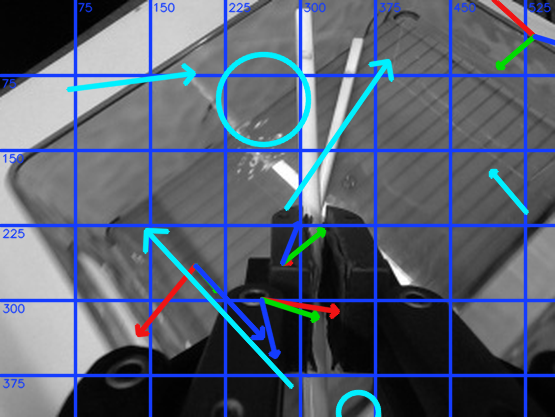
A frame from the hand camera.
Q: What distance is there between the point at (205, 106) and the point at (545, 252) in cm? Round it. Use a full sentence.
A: distance from the point at (205, 106) to the point at (545, 252) is roughly 20 cm
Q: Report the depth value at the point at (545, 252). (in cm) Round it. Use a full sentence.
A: The point at (545, 252) has a depth from the camera of 20 cm.
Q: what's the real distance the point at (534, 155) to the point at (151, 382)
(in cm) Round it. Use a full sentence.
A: The estimated distance from the point at (151, 382) to the point at (534, 155) is 24 cm.
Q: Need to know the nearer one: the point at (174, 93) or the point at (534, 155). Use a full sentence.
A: Comparing the point at (174, 93) with the point at (534, 155), the nearer to the camera is the point at (174, 93).
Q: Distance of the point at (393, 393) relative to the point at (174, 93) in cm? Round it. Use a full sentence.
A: Measured point to point, the point at (174, 93) and the point at (393, 393) are 16 cm apart.
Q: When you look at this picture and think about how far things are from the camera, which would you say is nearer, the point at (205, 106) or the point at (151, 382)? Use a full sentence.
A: Of the point at (205, 106) and the point at (151, 382), the camera is closer to the point at (151, 382).
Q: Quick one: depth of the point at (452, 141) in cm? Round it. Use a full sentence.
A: The point at (452, 141) has a depth from the camera of 22 cm.
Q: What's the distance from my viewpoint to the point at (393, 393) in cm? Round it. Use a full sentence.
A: The point at (393, 393) appears at a camera distance of 6 cm.
